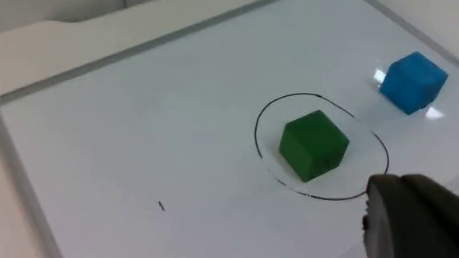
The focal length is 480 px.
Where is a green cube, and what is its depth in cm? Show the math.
Position in the image: (313, 145)
Opposite edges: (294, 120), (332, 169)
Size in the image = sqrt((332 - 294)^2 + (169 - 120)^2) = 62 px
Real size ≈ 6.9 cm
Distance from the camera = focal length * real size / size in the image = 480 * 6.9 / 62 = 53.4 cm
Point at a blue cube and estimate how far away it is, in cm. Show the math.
Position in the image: (413, 83)
Opposite edges: (395, 104), (429, 60)
Size in the image = sqrt((429 - 395)^2 + (104 - 60)^2) = 56 px
Real size ≈ 6.6 cm
Distance from the camera = focal length * real size / size in the image = 480 * 6.6 / 56 = 56.6 cm
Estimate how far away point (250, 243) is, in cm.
47.8
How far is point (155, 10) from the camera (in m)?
0.745
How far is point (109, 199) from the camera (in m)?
0.507
